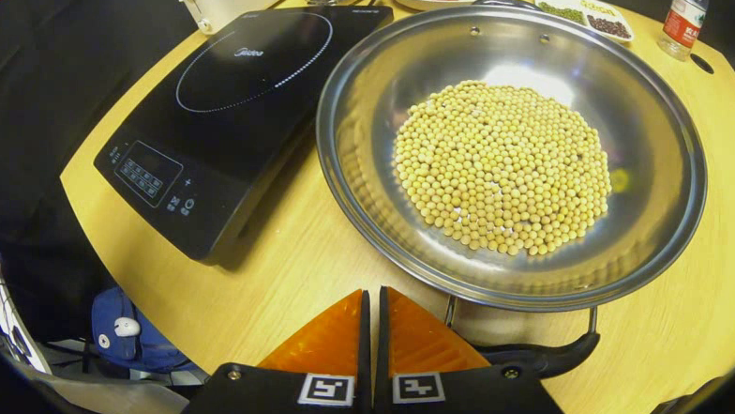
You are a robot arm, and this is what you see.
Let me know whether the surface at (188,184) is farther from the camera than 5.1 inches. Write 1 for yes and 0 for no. 1
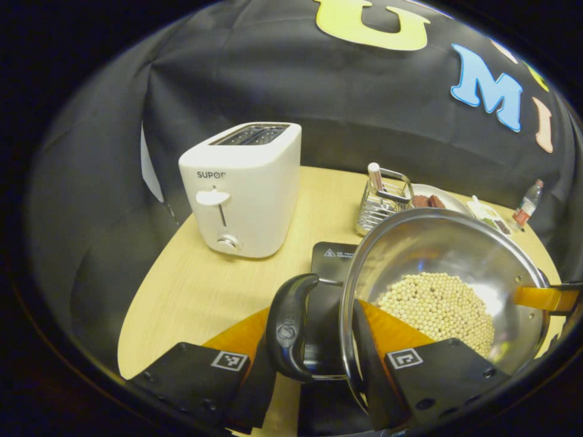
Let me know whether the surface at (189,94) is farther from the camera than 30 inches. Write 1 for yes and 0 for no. 0
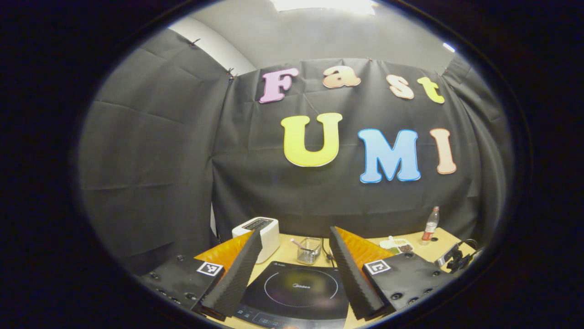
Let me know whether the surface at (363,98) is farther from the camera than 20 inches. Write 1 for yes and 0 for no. 1
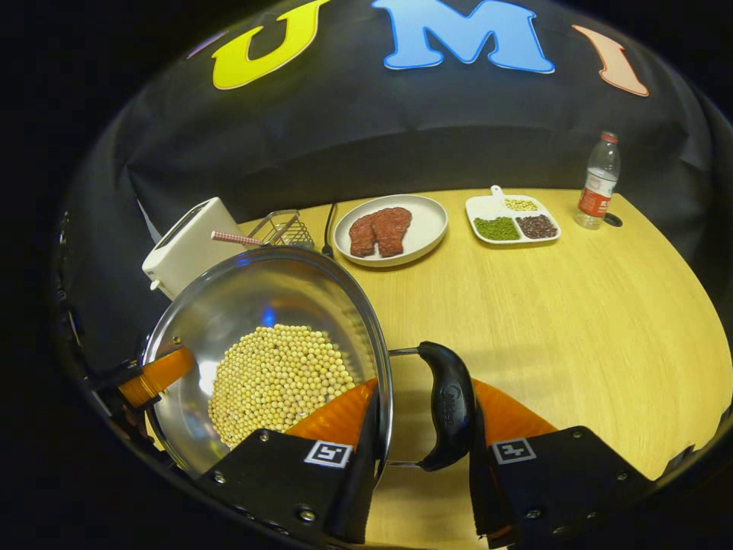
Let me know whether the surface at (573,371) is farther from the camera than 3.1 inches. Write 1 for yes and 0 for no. 1
